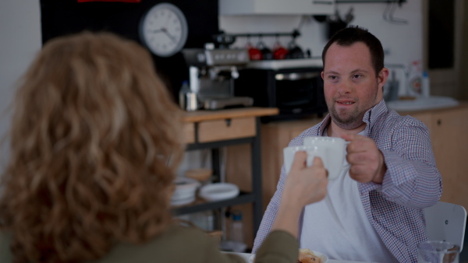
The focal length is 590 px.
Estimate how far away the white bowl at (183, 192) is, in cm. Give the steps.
Endpoints: (171, 205), (199, 182)
True size ~ 21.0 cm
Apparent size = sqrt((199 - 171)**2 + (205 - 182)**2) = 36 px
Distance = focal length * true size / apparent size = 590 * 21.0 / 36 = 344.2 cm
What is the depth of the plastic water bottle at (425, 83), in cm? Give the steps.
Endpoints: (426, 70), (425, 97)
True size ~ 22.4 cm
Apparent size = sqrt((426 - 425)**2 + (97 - 70)**2) = 27 px
Distance = focal length * true size / apparent size = 590 * 22.4 / 27 = 489.5 cm
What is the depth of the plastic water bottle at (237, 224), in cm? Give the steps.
Endpoints: (237, 210), (237, 241)
True size ~ 21.7 cm
Apparent size = 241 - 210 = 31 px
Distance = focal length * true size / apparent size = 590 * 21.7 / 31 = 413.0 cm
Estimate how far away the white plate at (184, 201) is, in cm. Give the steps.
Endpoints: (170, 204), (195, 199)
True size ~ 14.6 cm
Apparent size = sqrt((195 - 170)**2 + (204 - 199)**2) = 25 px
Distance = focal length * true size / apparent size = 590 * 14.6 / 25 = 344.6 cm
